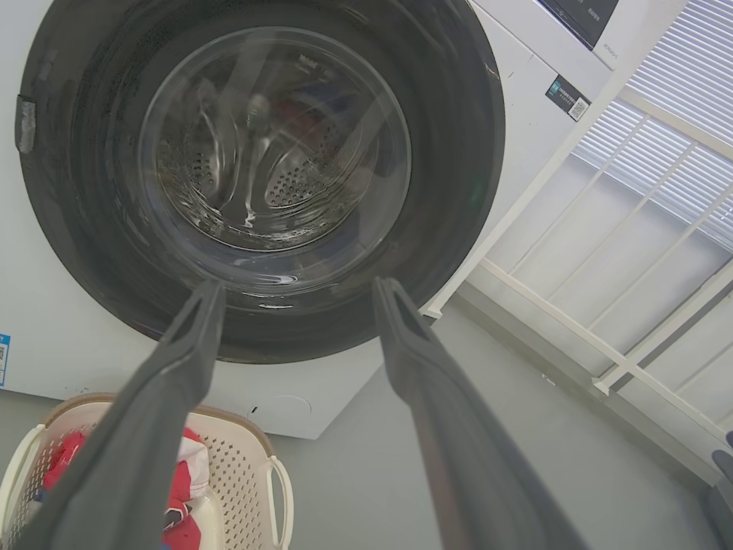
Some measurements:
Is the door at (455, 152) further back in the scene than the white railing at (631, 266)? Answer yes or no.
No
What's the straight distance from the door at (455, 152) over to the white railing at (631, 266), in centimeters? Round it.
They're about 175 centimeters apart.
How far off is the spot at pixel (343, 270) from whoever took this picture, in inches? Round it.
Looks like 20 inches.
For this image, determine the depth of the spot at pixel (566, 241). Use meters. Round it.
I'd say 1.91 meters.
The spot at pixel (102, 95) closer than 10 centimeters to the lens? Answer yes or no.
No
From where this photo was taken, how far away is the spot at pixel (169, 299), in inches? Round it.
17 inches from the camera.
